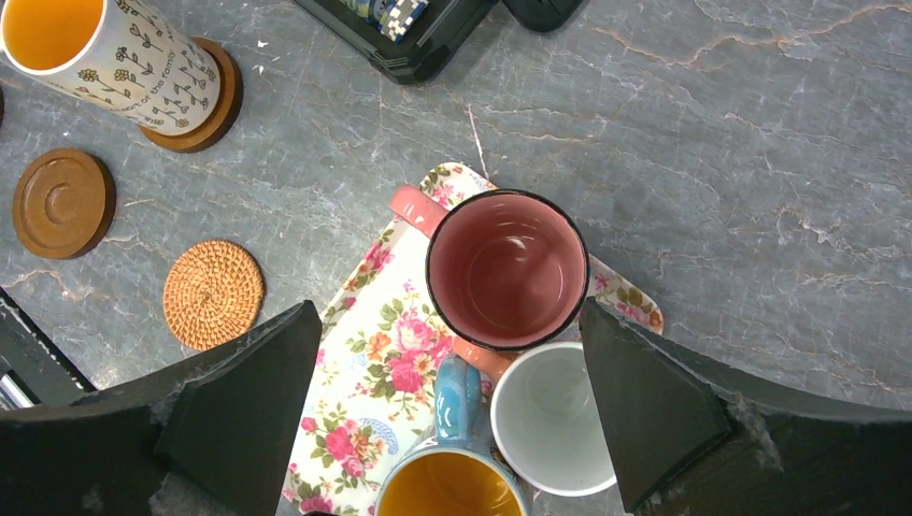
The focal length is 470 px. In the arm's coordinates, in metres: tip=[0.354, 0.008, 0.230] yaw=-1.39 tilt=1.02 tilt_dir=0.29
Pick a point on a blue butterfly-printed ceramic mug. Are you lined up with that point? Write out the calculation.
Blue butterfly-printed ceramic mug: at (451, 478)
Spot straight below the gripper: (498, 313)
Offset right in the image ≈ -0.037 m
Offset up in the image ≈ -0.122 m
Image right, in the arm's axes = (cos(yaw), sin(yaw)) = (cos(-1.39), sin(-1.39)) = (0.180, -0.984)
Image up, in the arm's axes = (-sin(yaw), cos(yaw)) = (0.984, 0.180)
Move = offset right · image right + offset up · image up = -0.037 · (0.180, -0.984) + (-0.122) · (0.984, 0.180) = (-0.127, 0.014) m
New position = tip + move = (0.354, 0.008) + (-0.127, 0.014) = (0.227, 0.022) m
Distance to move = √((-0.127)² + 0.014²) = 0.128 m
Lined up (within 0.02 m)? 0.128 ≥ 0.02, so no
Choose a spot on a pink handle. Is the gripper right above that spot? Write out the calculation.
Pink handle: at (413, 204)
Spot straight below the gripper: (498, 313)
Offset right in the image ≈ -0.041 m
Offset up in the image ≈ 0.062 m
Image right, in the arm's axes = (cos(yaw), sin(yaw)) = (cos(-1.39), sin(-1.39)) = (0.180, -0.984)
Image up, in the arm's axes = (-sin(yaw), cos(yaw)) = (0.984, 0.180)
Move = offset right · image right + offset up · image up = -0.041 · (0.180, -0.984) + 0.062 · (0.984, 0.180) = (0.054, 0.052) m
New position = tip + move = (0.354, 0.008) + (0.054, 0.052) = (0.408, 0.060) m
Distance to move = √(0.054² + 0.052²) = 0.075 m
Lined up (within 0.02 m)? 0.075 ≥ 0.02, so no
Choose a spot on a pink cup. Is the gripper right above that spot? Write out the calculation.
Pink cup: at (508, 257)
Spot straight below the gripper: (498, 313)
Offset right in the image ≈ 0.007 m
Offset up in the image ≈ 0.043 m
Image right, in the arm's axes = (cos(yaw), sin(yaw)) = (cos(-1.39), sin(-1.39)) = (0.180, -0.984)
Image up, in the arm's axes = (-sin(yaw), cos(yaw)) = (0.984, 0.180)
Move = offset right · image right + offset up · image up = 0.007 · (0.180, -0.984) + 0.043 · (0.984, 0.180) = (0.044, 0.001) m
New position = tip + move = (0.354, 0.008) + (0.044, 0.001) = (0.398, 0.009) m
Distance to move = √(0.044² + 0.001²) = 0.044 m
Lined up (within 0.02 m)? 0.044 ≥ 0.02, so no
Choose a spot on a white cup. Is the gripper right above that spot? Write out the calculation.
White cup: at (549, 435)
Spot straight below the gripper: (498, 313)
Offset right in the image ≈ 0.035 m
Offset up in the image ≈ -0.081 m
Image right, in the arm's axes = (cos(yaw), sin(yaw)) = (cos(-1.39), sin(-1.39)) = (0.180, -0.984)
Image up, in the arm's axes = (-sin(yaw), cos(yaw)) = (0.984, 0.180)
Move = offset right · image right + offset up · image up = 0.035 · (0.180, -0.984) + (-0.081) · (0.984, 0.180) = (-0.073, -0.049) m
New position = tip + move = (0.354, 0.008) + (-0.073, -0.049) = (0.281, -0.041) m
Distance to move = √((-0.073)² + (-0.049)²) = 0.088 m
Lined up (within 0.02 m)? 0.088 ≥ 0.02, so no
